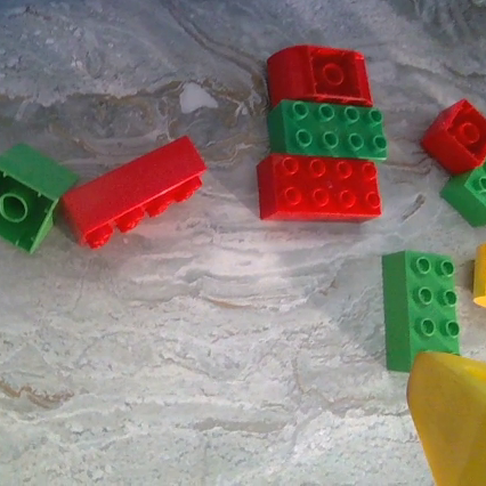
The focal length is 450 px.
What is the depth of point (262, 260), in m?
0.24
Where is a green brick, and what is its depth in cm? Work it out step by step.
Position in the image: (420, 298)
Edges: (385, 312), (454, 309)
Size in the image = √((454 − 385)² + (312 − 309)²) = 69 px
Real size ≈ 3.6 cm
Distance = focal length × real size / size in the image = 450 × 3.6 / 69 = 23.5 cm
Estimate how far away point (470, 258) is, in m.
0.28
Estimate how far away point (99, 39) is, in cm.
24.2
